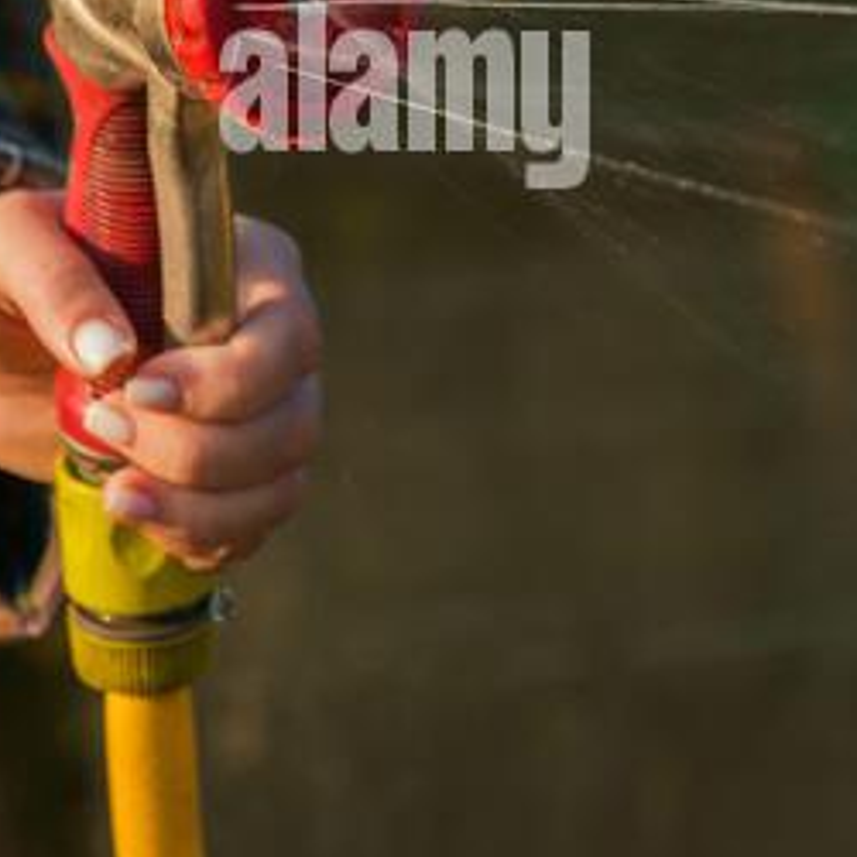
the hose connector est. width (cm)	3.6
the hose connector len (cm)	6.0
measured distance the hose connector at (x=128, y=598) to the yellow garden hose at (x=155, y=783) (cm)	5.7
